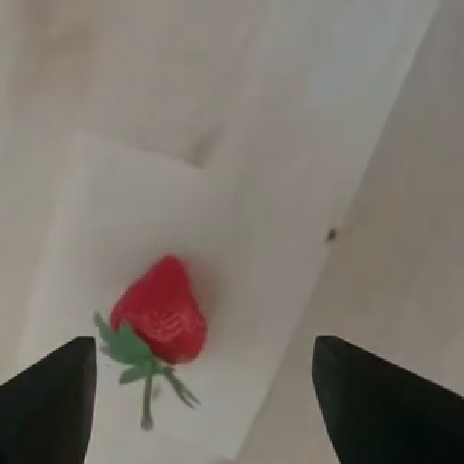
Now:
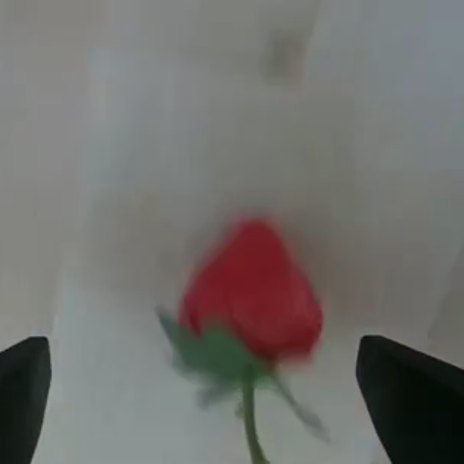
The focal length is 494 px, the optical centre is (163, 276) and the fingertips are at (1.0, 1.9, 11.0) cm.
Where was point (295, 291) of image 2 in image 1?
[188, 313]
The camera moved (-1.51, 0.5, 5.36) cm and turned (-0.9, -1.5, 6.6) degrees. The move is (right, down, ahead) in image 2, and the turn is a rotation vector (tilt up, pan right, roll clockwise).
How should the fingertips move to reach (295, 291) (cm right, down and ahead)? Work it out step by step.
In image 1: (188, 313)
Lens distortion: small
With the camera's turn undone = (188, 313) rotated by (0.9, 1.5, -6.6) degrees = (205, 301)
Parallax in x = 205 − 295 = -90 px
Pixels from centre = 205 − 163 = 42 px
Depth = (focal length × move right − pixels from centre × move ahead) ÷ parallax = (494 × (-1.51) − 42 × 5.36) ÷ (-90) = (-745.94 − 225.12) ÷ (-90) = -971.06 ÷ (-90) = 10.8 cm
Right of the camera = (x − centre x) × depth ÷ focal length = (295 − 163) × 10.8 ÷ 494 = 2.9 cm
Down from the camera = (y − centre y) × depth ÷ focal length = (291 − 276) × 10.8 ÷ 494 = 0.3 cm
Offset = (right, down, depth) − fingertips = (2.9, 0.3, 10.8) − (1.0, 1.9, 11.0) = (1.9, -1.6, -0.2) cm
Would the fingertips close on that exact spot? maybe
